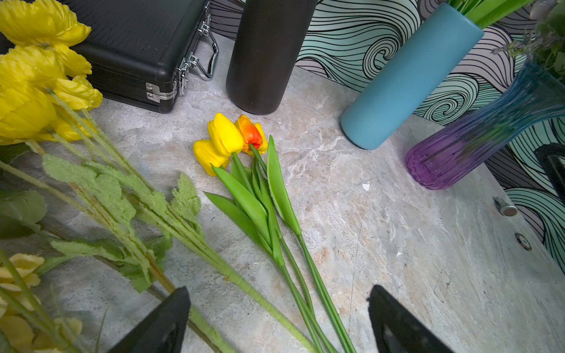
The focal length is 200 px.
If a person has spotted the blue vase near x=446, y=37, is looking leftward in the picture the right advice for finding the yellow bloom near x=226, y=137?
(A) no
(B) yes
Answer: (B) yes
Which wording, closer to or farther from, turns 'the purple vase near x=452, y=152 is ___ the lens than the yellow bloom' into an incorrect statement?
(A) closer to
(B) farther from
Answer: (A) closer to
Claim one: the yellow bloom sits left of the blue vase near x=446, y=37. Claim two: the yellow bloom sits right of the blue vase near x=446, y=37. Which claim is true, the second claim or the first claim?
(A) the first claim
(B) the second claim
Answer: (A) the first claim
In a top-to-bottom list of what's in the photo, would the blue vase near x=446, y=37 be placed after the yellow bloom?
(A) yes
(B) no
Answer: (B) no
Switching sharp focus from the yellow bloom to the purple vase near x=452, y=152, should the focus distance move farther or nearer?
(A) nearer
(B) farther
Answer: (B) farther
